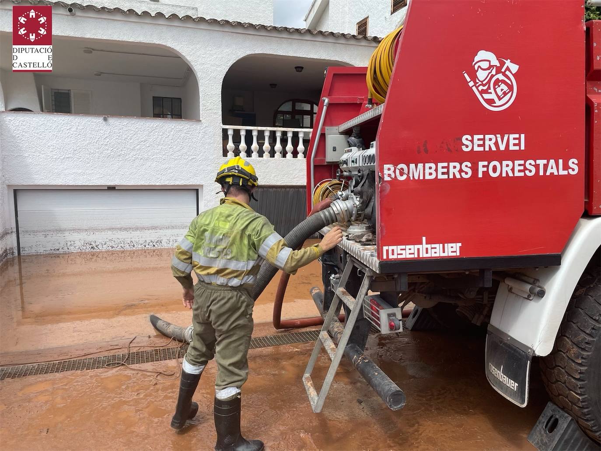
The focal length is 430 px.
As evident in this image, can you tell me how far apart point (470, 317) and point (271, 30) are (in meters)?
7.91

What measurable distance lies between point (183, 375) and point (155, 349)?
5.24 feet

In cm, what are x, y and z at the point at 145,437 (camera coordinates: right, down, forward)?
(-99, 136, 272)

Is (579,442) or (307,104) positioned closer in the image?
(579,442)

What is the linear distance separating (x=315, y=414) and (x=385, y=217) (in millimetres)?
1649

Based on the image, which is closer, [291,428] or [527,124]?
[527,124]

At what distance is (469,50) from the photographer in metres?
2.16

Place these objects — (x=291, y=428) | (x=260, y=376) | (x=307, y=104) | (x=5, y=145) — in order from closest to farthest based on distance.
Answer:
(x=291, y=428) → (x=260, y=376) → (x=5, y=145) → (x=307, y=104)

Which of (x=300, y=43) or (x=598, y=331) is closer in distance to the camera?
(x=598, y=331)

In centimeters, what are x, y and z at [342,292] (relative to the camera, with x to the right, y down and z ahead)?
(29, 46, 291)

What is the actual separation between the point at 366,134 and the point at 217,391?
247 centimetres

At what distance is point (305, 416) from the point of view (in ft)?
9.72

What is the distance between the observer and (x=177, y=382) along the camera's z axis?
11.4 ft

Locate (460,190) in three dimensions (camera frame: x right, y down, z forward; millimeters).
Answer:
(841, -181, 2230)

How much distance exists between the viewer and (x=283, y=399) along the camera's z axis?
3201mm

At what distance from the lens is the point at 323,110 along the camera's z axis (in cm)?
421

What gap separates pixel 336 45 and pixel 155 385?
866 centimetres

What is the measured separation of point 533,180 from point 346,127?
1651mm

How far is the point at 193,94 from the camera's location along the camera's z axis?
10.7 metres

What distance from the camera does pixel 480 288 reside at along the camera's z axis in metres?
2.89

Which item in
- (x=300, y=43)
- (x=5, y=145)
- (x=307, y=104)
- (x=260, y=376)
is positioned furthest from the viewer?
(x=307, y=104)

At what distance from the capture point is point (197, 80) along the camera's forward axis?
9109 mm

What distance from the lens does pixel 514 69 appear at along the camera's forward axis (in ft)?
7.18
